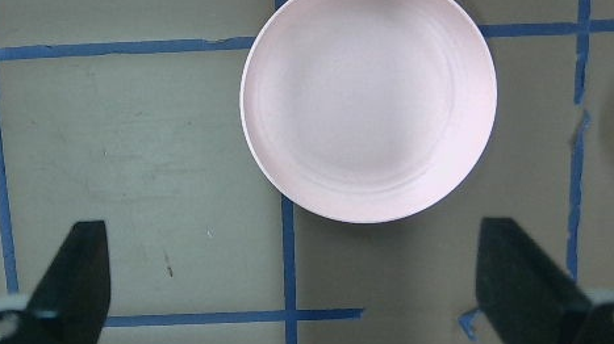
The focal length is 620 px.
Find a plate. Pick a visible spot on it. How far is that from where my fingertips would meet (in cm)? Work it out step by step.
Where the fingertips would meet: at (291, 236), depth ~ 15.9 cm
Plate: at (370, 86), depth ~ 49.8 cm
Ahead = object depth - fingertip depth = 49.8 - 15.9 = 33.9 cm
Right of the fingertips ~ 8.8 cm
Down from the fingertips ~ -3.9 cm
Distance = sqrt(ahead**2 + right**2 + down**2) = sqrt(33.9**2 + 8.8**2 + (-3.9)**2) = 35.2 cm
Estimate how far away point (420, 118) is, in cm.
50.2
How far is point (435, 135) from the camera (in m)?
0.503
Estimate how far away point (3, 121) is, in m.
0.509
